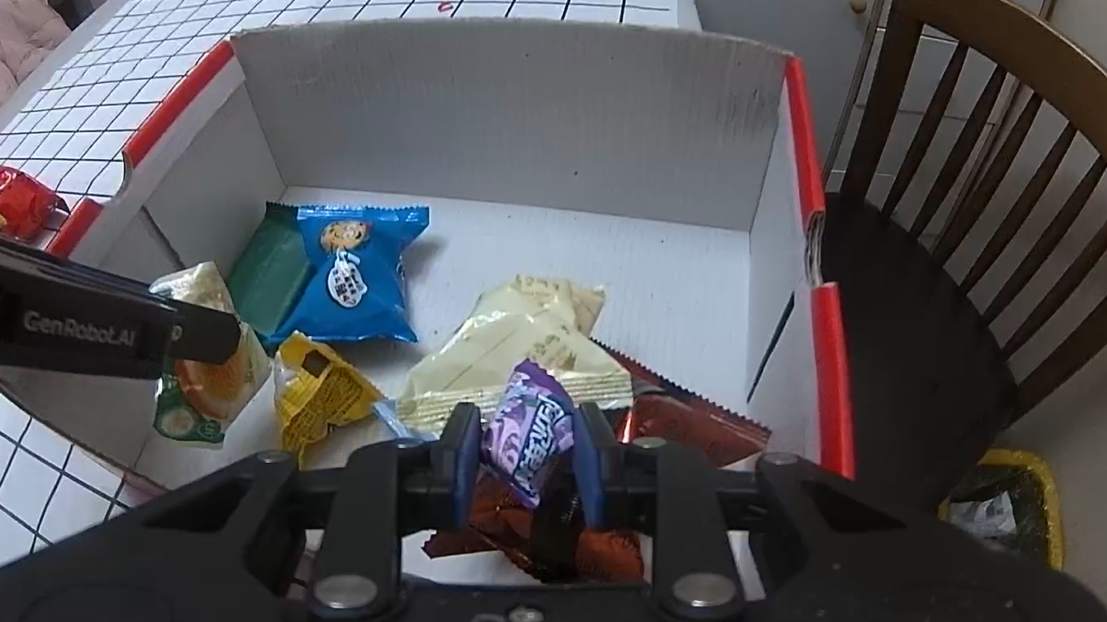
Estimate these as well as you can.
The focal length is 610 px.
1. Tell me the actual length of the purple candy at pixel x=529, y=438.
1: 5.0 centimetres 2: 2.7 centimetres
2
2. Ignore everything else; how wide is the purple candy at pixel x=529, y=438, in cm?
1.8 centimetres
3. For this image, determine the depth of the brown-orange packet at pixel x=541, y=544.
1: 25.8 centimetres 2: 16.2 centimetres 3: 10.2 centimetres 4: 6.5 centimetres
2
